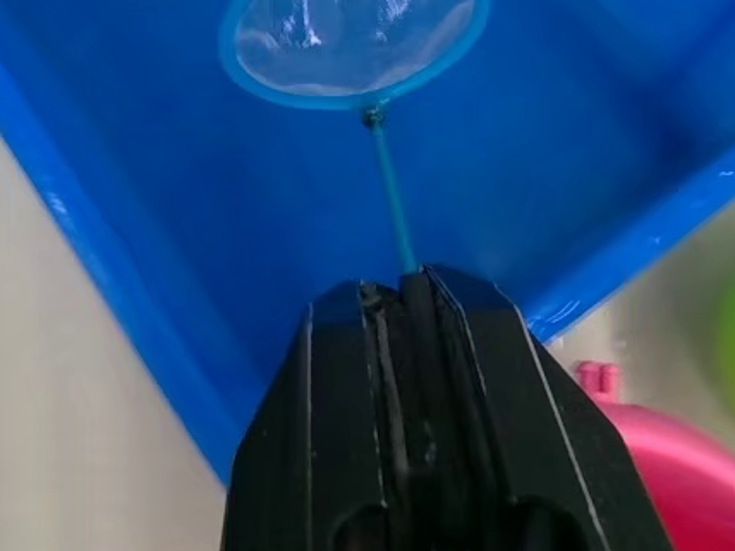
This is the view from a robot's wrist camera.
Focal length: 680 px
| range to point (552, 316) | 0.152 m |
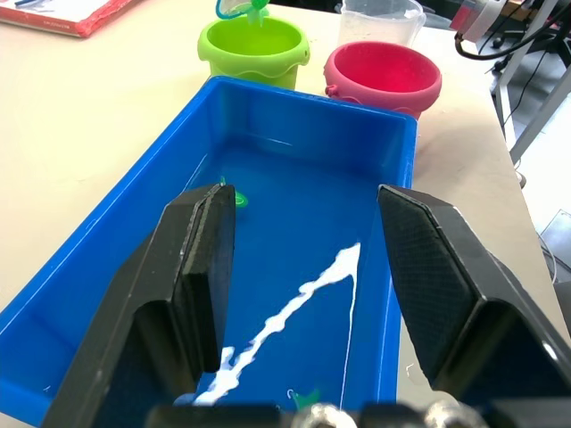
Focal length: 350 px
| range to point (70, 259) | 0.191 m |
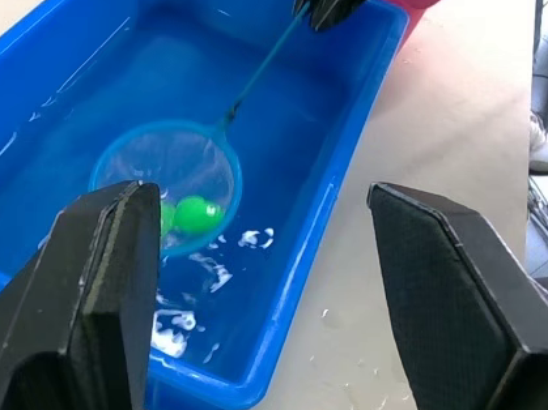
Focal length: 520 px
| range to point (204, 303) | 0.246 m |
